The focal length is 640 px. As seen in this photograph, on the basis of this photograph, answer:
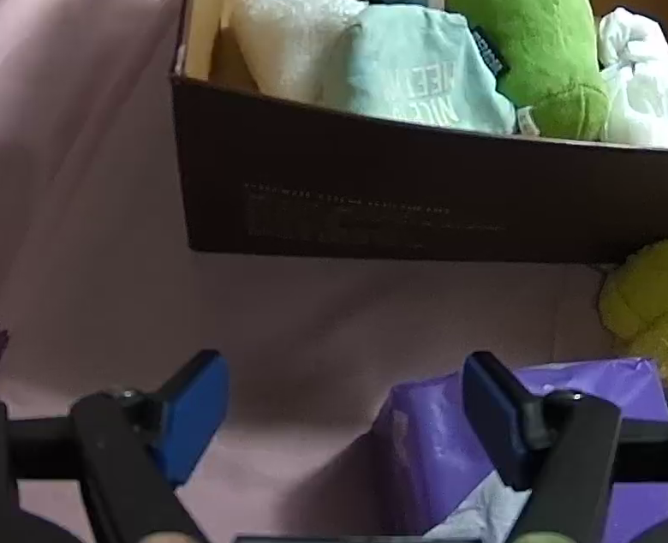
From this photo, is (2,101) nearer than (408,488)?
No

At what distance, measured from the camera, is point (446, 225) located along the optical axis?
0.250 meters

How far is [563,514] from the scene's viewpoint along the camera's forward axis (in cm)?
6.8

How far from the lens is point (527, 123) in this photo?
29.2 centimetres

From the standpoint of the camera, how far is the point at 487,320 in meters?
0.285

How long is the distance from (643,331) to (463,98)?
0.141 m

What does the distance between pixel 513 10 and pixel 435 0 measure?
0.042 meters

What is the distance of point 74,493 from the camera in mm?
218

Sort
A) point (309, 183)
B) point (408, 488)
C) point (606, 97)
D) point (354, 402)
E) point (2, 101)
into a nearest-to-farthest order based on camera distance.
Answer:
1. point (408, 488)
2. point (309, 183)
3. point (354, 402)
4. point (606, 97)
5. point (2, 101)

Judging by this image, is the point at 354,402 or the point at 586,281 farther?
the point at 586,281

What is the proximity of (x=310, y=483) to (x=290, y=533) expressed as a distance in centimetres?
2.2

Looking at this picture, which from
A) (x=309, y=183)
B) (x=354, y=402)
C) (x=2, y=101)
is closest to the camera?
(x=309, y=183)

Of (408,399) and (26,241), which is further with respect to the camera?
(26,241)

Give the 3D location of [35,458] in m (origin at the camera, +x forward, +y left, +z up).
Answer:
(0.092, 0.048, -0.031)

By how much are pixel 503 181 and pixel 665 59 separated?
195 mm

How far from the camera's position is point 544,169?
20.7 centimetres

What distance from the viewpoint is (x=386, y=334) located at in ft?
0.906

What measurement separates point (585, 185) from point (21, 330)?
0.240m

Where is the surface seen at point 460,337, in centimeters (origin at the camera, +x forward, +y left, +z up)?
(28.0, -5.6, -3.0)

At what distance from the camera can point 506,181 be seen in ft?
0.708

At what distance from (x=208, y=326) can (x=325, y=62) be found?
124 mm

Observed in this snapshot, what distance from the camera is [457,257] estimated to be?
28.6 cm

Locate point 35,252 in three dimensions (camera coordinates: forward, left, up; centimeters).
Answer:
(27.6, 14.0, 0.7)
